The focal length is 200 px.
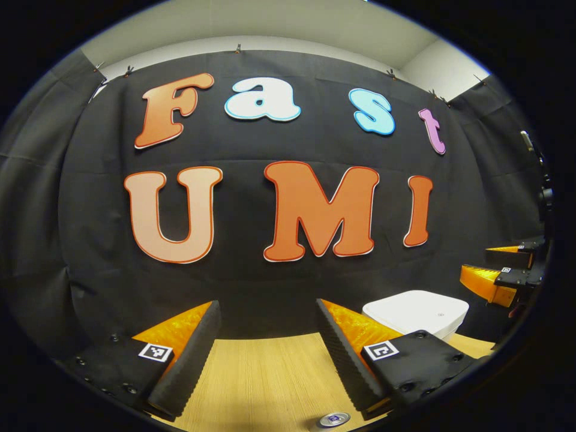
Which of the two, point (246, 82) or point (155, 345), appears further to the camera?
point (246, 82)

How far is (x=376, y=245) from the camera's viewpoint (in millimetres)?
590

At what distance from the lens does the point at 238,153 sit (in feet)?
1.684

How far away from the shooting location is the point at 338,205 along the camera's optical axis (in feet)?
1.804

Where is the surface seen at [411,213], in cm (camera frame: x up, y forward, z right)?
(1.4, 61.9, 47.1)

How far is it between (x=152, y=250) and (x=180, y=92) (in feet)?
2.034

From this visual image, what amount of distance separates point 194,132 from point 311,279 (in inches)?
24.87

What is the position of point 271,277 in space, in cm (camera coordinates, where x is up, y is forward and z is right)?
(-20.7, 54.0, -4.6)

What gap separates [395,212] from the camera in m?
0.605

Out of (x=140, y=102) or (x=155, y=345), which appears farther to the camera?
(x=140, y=102)

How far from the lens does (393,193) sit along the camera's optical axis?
1.978 feet

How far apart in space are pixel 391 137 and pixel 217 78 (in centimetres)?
67.9

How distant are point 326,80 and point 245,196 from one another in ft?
2.007

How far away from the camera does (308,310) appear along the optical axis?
56.7 centimetres

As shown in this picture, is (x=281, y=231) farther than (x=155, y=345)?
Yes

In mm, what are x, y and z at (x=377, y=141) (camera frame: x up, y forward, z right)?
(299, 591, 328)

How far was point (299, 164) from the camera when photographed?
53.6 centimetres

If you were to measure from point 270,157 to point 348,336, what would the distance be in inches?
20.66

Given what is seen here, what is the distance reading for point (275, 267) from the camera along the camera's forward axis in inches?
21.28

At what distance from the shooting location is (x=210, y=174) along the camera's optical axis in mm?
498

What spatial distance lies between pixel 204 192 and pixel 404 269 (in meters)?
0.769
